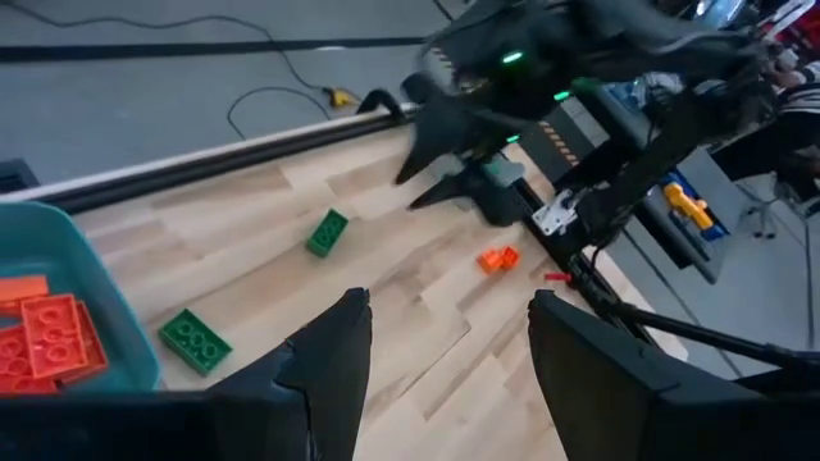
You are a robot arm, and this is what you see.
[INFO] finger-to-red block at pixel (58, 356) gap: 15 inches
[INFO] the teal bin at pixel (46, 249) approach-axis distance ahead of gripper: 10 inches
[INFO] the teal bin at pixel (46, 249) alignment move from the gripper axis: left 14 inches / down 3 inches
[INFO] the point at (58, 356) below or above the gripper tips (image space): below
